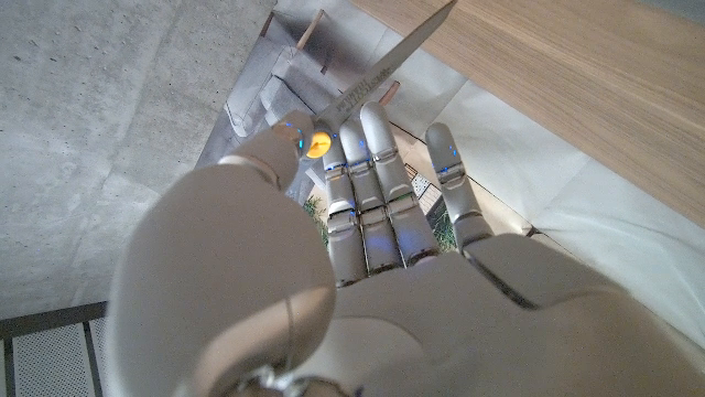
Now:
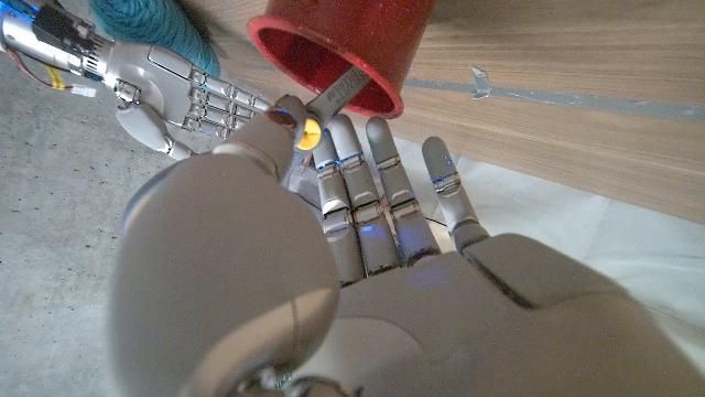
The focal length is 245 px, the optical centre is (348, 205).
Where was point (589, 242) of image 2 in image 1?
[555, 193]
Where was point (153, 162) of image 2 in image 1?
out of view
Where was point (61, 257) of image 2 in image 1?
out of view
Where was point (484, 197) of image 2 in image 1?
[476, 129]
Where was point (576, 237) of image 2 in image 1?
[545, 187]
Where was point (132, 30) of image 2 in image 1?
out of view
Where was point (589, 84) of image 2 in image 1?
out of view
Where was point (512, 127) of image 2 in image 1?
[541, 32]
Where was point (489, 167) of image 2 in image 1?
[492, 99]
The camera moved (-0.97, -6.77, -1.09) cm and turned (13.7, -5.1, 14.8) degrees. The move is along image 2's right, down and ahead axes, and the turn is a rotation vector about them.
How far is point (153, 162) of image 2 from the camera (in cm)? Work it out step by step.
Same point in image 1: out of view, so can't triangulate
Estimated depth ≈ 69.1 cm
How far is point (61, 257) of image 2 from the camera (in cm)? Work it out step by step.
Same point in image 1: out of view, so can't triangulate
Estimated depth ≈ 62.2 cm
